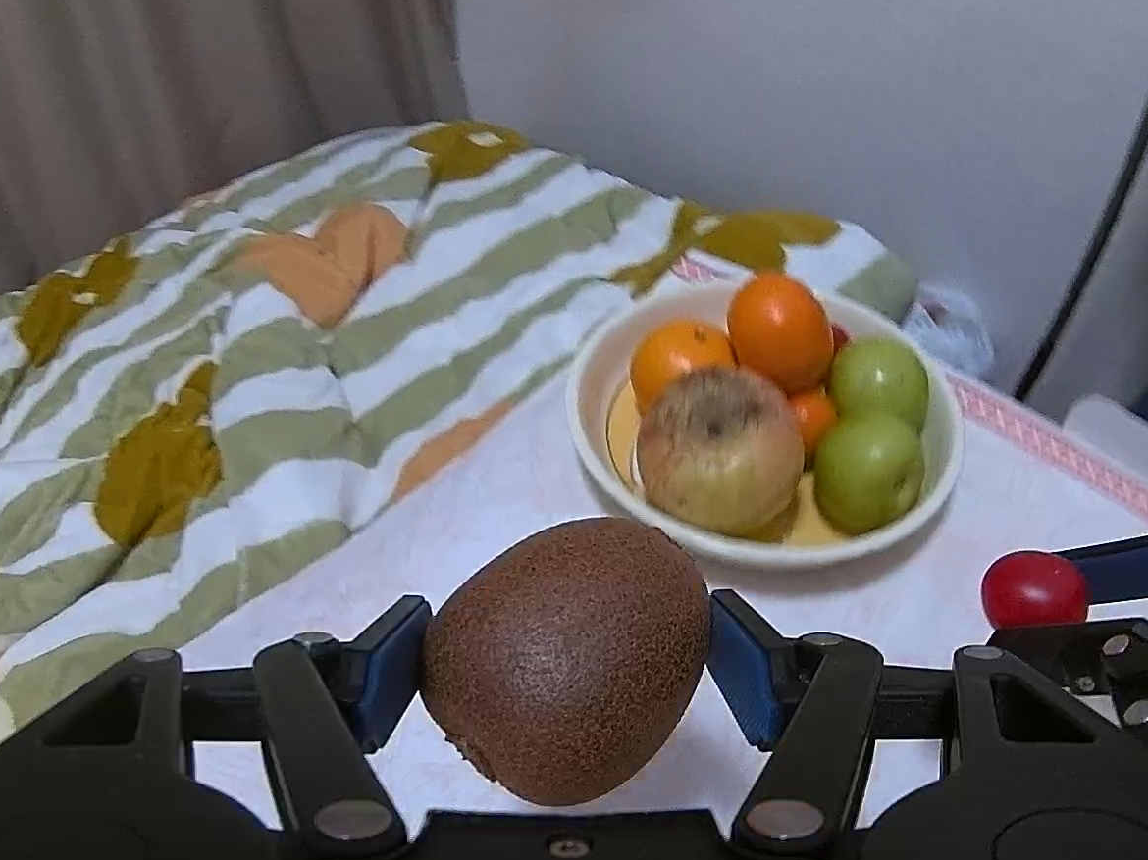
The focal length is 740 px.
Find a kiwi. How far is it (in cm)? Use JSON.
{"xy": [564, 665], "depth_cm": 12.4}
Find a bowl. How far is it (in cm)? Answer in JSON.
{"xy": [597, 417], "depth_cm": 37.2}
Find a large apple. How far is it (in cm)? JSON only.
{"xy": [869, 470], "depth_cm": 29.6}
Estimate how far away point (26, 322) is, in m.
0.83
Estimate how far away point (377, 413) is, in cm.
70.0
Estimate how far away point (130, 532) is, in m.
0.58
